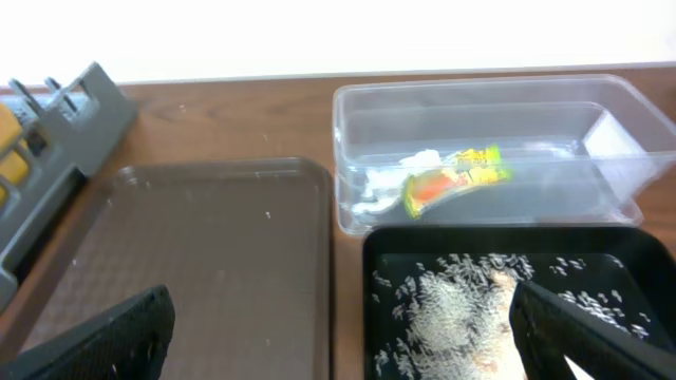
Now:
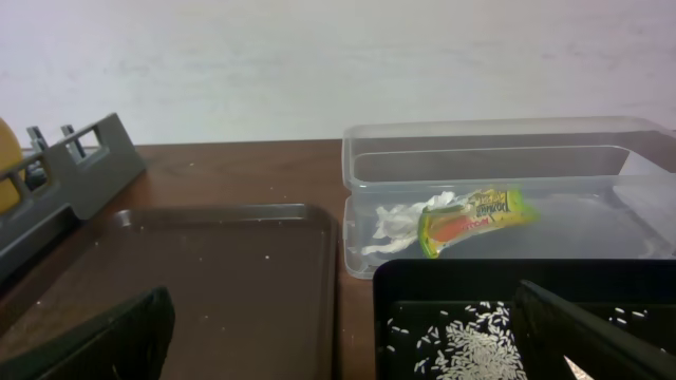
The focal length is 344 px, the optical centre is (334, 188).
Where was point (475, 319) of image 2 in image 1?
[444, 269]
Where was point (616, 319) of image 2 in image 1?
[555, 267]
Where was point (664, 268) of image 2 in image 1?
[603, 229]
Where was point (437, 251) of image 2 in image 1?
[418, 209]
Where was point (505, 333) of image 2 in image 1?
[467, 281]
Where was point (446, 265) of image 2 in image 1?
[423, 228]
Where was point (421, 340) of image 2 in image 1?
[400, 288]
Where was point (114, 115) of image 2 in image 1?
[97, 66]
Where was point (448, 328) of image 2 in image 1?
[421, 278]
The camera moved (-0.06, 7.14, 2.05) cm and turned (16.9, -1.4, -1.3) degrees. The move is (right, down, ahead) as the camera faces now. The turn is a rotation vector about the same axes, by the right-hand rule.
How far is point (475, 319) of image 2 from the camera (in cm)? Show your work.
Match in image 1: (444, 269)
Lens distortion: small
Without the rotation = (444, 269) rotated by (-16.9, 1.4, 1.3) degrees = (465, 392)
Disparity in y = 392 - 319 = 73 px
Pixels from centre = 392 - 188 = 204 px
Depth = (focal length * move down - pixels from centre * move ahead) / disparity = (344 * 7.14 - 204 * 2.05) / 73 = (2456.16 - 418.2) / 73 = 2037.96 / 73 = 27.9 cm
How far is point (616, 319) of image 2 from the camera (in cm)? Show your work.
Match in image 1: (555, 267)
Lens distortion: small
Without the rotation = (555, 267) rotated by (-16.9, 1.4, 1.3) degrees = (593, 394)
Disparity in y = 394 - 319 = 75 px
Pixels from centre = 394 - 188 = 206 px
Depth = (focal length * move down - pixels from centre * move ahead) / disparity = (344 * 7.14 - 206 * 2.05) / 75 = (2456.16 - 422.3) / 75 = 2033.86 / 75 = 27.1 cm
